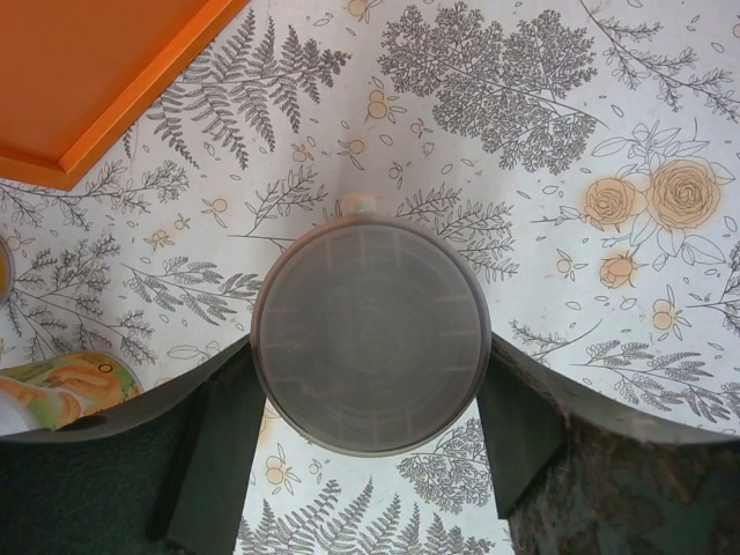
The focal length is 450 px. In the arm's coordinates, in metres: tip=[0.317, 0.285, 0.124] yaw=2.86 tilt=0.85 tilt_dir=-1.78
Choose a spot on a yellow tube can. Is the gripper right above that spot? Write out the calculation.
Yellow tube can: pixel (370, 335)
Going straight down, the gripper lands at: (372, 339)
Error right in the image ≈ 0.002 m
Error up in the image ≈ 0.005 m
Image right, in the arm's axes = (cos(yaw), sin(yaw)) = (cos(2.86), sin(2.86)) = (-0.961, 0.278)
Image up, in the arm's axes = (-sin(yaw), cos(yaw)) = (-0.278, -0.961)
Move = error right × image right + error up × image up = 0.002 × (-0.961, 0.278) + 0.005 × (-0.278, -0.961) = (-0.003, -0.004) m
Goal = tip + move = (0.317, 0.285) + (-0.003, -0.004) = (0.314, 0.281) m
Length of the move = √((-0.003)² + (-0.004)²) = 0.005 m
Lined up (within 0.02 m)? 0.005 < 0.02, so yes
